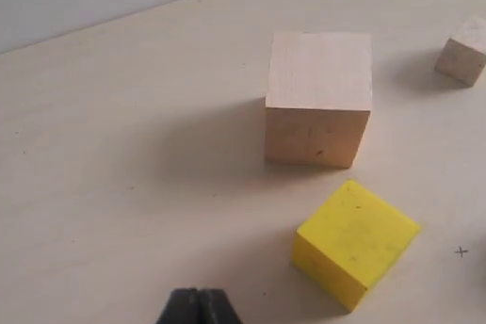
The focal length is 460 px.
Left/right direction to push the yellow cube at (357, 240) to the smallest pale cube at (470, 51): right.
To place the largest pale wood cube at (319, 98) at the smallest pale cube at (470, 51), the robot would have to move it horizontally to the right in the image.
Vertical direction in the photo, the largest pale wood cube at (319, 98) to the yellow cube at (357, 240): down.
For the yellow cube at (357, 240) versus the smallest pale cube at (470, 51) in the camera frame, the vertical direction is down.
